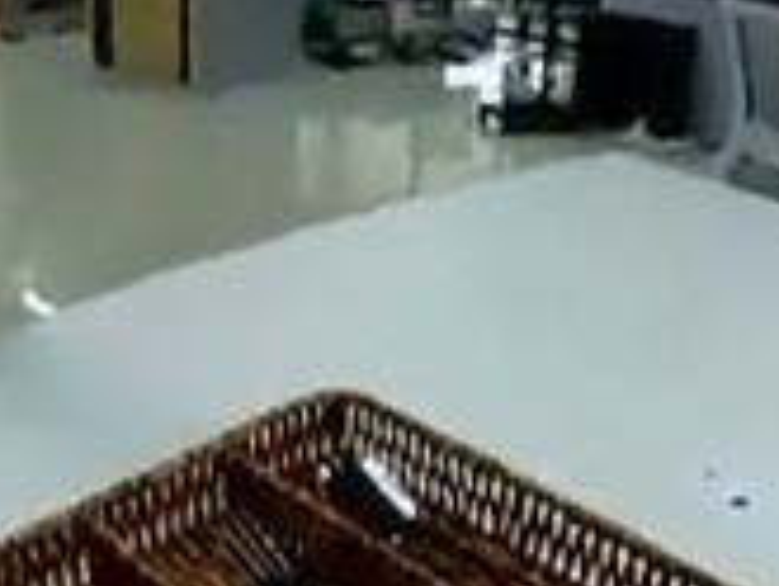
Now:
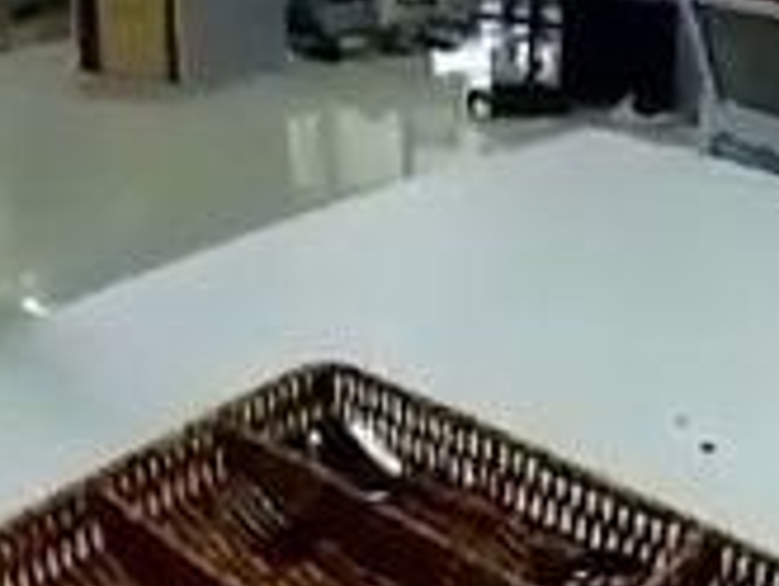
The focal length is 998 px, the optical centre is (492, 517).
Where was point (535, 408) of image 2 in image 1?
[558, 450]
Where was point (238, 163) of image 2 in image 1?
[246, 167]
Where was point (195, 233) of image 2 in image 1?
[199, 236]
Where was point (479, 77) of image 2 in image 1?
[491, 93]
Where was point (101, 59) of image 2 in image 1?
[114, 53]
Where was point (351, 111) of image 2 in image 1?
[361, 119]
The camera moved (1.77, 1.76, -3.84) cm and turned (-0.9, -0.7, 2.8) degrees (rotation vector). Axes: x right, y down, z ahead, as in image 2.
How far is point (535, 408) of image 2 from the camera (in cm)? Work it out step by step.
Match in image 1: (558, 450)
Lens distortion: small
Without the rotation = (558, 450) rotated by (0.9, 0.7, -2.8) degrees = (567, 431)
Shift in x = 567 - 535 = 32 px
Pixels from centre = 567 - 492 = 75 px
Depth = (focal length · move right - pixels from centre · move ahead) / shift = (998 · 1.77 - 75 · (-3.84)) / 32 = (1766.46 - (-288)) / 32 = 2054.46 / 32 = 64.2 cm
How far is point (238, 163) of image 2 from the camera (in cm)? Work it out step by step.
Match in image 1: (246, 167)
Lens distortion: too large to triangulate
Estimated depth ≈ 388.2 cm
